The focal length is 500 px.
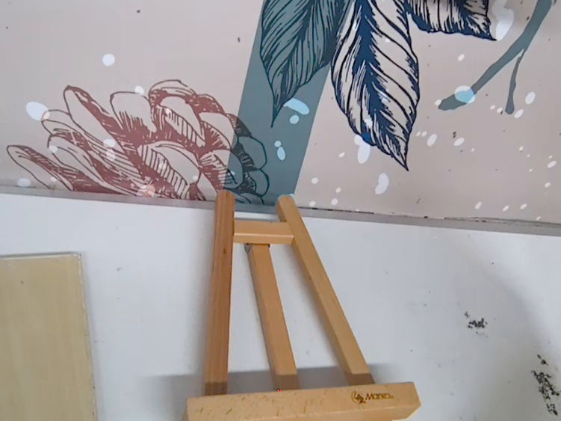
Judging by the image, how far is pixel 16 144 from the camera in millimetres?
503

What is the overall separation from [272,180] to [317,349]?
0.688ft

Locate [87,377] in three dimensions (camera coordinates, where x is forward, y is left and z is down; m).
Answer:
(0.366, 0.144, 0.117)

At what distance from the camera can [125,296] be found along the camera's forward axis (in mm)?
446

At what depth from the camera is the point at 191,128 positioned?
1.758 ft

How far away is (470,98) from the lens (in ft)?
1.94

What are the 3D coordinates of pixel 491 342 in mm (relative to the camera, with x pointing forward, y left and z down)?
(536, -231, 136)

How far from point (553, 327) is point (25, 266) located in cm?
56.7

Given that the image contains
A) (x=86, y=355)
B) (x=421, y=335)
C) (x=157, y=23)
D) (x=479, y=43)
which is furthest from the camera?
(x=479, y=43)

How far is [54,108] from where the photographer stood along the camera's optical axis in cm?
49.0

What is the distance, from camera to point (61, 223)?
0.48m

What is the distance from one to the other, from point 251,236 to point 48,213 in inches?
7.67

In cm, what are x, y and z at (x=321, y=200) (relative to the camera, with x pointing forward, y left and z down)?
(63.7, -5.2, -0.9)

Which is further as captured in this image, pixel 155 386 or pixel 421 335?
pixel 421 335

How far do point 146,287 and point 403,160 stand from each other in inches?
13.53

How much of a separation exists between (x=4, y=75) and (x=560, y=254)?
691mm

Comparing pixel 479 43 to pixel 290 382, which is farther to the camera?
pixel 479 43

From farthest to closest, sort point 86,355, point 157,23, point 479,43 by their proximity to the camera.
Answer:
point 479,43 → point 157,23 → point 86,355

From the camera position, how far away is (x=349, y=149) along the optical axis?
0.60 meters

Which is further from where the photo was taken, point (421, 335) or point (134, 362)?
point (421, 335)

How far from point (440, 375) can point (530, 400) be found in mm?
101

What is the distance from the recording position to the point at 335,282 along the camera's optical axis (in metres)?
0.53

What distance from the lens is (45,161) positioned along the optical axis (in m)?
0.52
